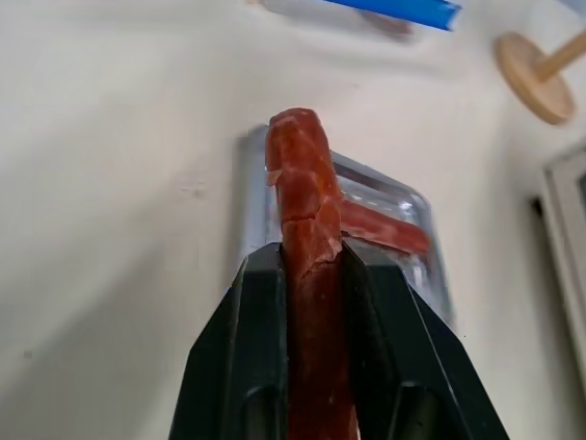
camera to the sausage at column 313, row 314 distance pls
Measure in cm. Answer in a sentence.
From the lens, the sausage at column 313, row 314 is about 7.8 centimeters away.
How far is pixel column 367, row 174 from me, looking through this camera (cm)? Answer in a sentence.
In camera coordinates, pixel column 367, row 174 has a depth of 26.7 centimeters.
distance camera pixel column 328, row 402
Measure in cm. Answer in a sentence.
Relative to the camera, pixel column 328, row 402 sits at a depth of 7.4 centimeters.
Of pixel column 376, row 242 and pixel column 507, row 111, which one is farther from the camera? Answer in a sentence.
Checking pixel column 507, row 111 against pixel column 376, row 242, the farther from the camera turns out to be pixel column 507, row 111.
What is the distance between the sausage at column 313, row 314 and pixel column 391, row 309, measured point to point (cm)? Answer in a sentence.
Between the sausage at column 313, row 314 and pixel column 391, row 309, the distance is 1.7 centimeters.
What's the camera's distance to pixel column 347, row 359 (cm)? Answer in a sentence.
The range from the camera to pixel column 347, row 359 is 7.7 centimeters.
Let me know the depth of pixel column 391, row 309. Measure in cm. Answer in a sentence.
The picture puts pixel column 391, row 309 at a depth of 6.6 centimeters.
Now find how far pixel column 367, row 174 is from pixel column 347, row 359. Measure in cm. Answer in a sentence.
The estimated distance from pixel column 367, row 174 to pixel column 347, row 359 is 20.1 centimeters.
